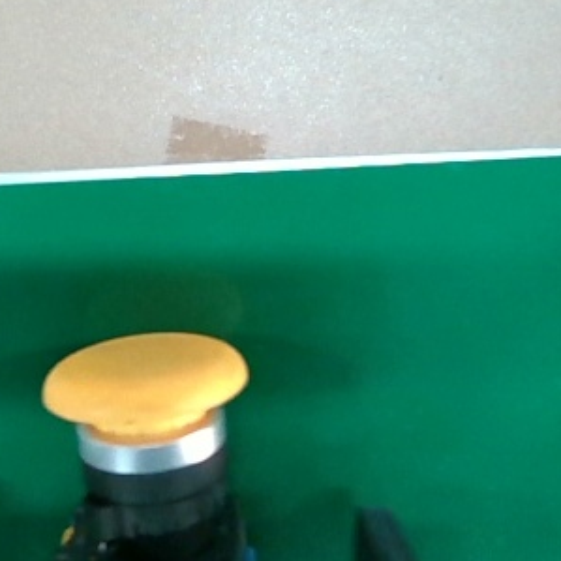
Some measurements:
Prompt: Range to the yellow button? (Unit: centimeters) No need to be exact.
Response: 14 cm

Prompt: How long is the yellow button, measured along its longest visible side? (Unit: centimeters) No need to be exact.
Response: 4 cm

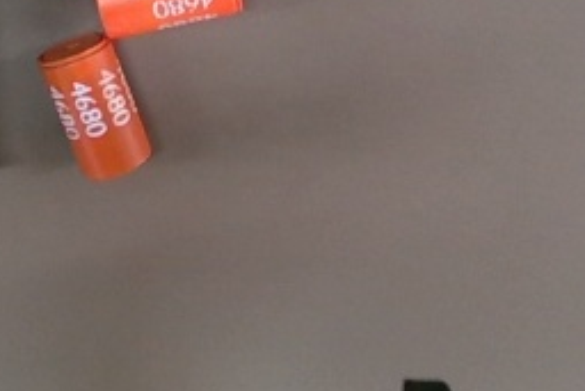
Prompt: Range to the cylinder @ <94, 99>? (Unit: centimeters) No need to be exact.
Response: 51 cm

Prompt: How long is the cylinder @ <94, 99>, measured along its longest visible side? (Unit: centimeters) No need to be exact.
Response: 9 cm

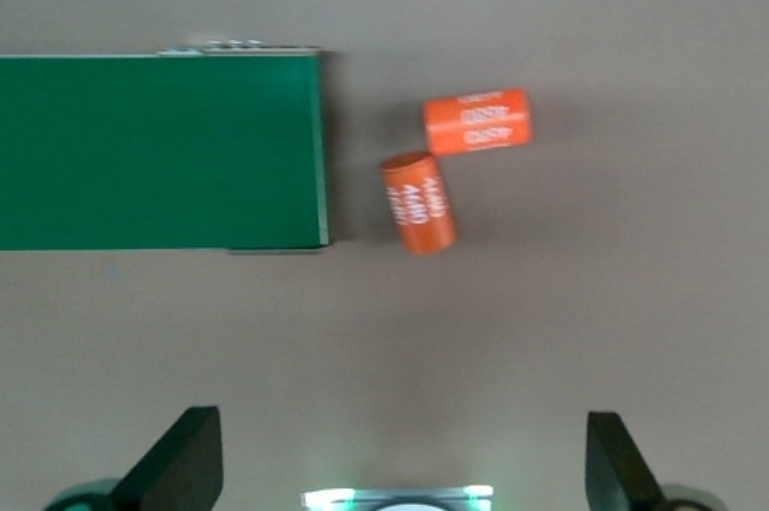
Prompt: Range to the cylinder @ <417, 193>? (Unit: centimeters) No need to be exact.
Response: 51 cm

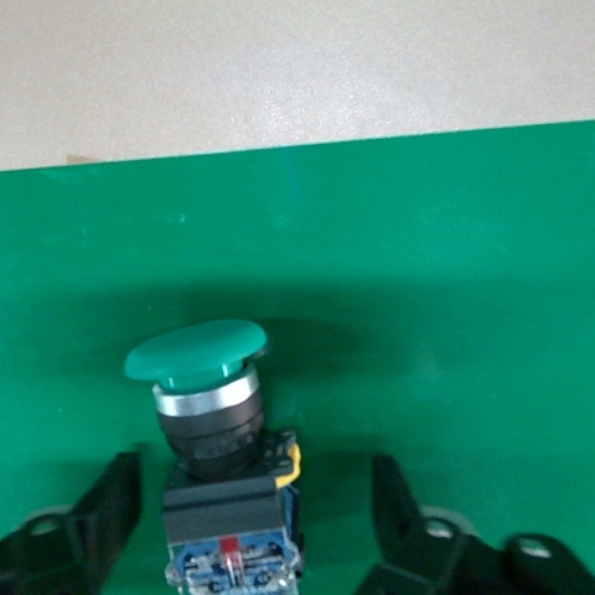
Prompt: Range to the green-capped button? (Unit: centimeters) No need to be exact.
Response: 13 cm

